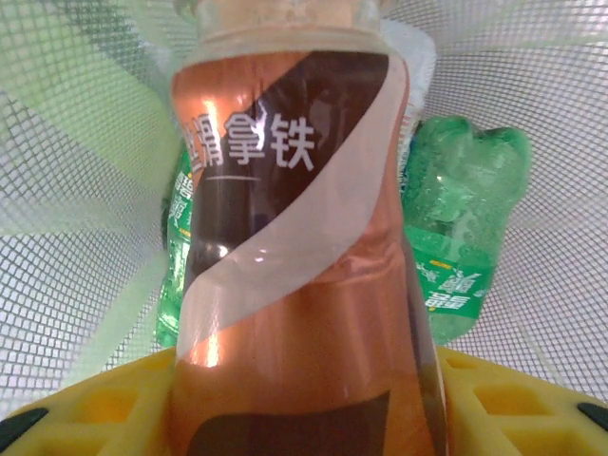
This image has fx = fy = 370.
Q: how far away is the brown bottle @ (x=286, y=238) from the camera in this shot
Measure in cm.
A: 6.6
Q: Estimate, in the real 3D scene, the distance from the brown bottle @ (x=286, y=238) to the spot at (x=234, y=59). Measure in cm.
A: 3.3
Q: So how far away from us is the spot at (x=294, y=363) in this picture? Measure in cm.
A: 6.2
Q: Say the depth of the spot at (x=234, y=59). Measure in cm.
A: 6.6
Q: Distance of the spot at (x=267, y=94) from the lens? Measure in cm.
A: 6.4
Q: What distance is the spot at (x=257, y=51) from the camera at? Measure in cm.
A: 6.6
